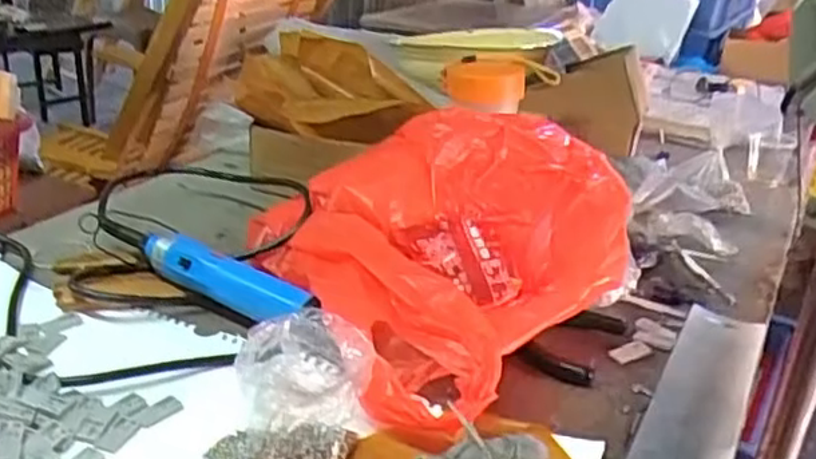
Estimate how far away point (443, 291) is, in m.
0.539
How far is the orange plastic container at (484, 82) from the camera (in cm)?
76.5
